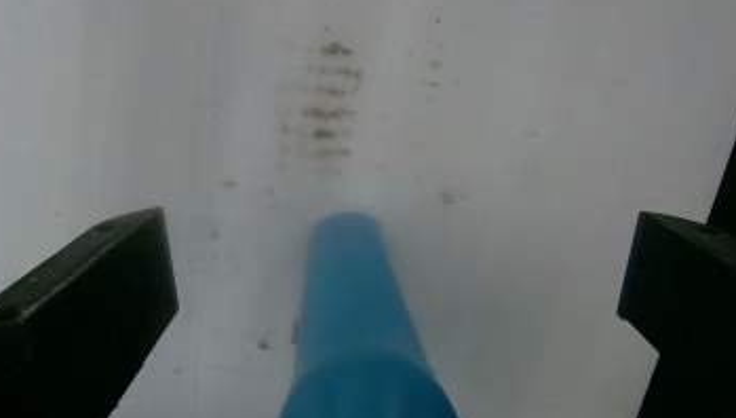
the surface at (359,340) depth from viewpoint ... 5.1 in.
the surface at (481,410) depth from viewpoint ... 12.0 in.
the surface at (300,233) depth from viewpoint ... 10.5 in.
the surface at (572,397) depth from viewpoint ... 12.1 in.
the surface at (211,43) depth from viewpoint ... 9.4 in.
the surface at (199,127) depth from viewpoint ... 9.8 in.
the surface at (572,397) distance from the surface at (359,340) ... 9.6 in.
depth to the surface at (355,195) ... 10.4 in.
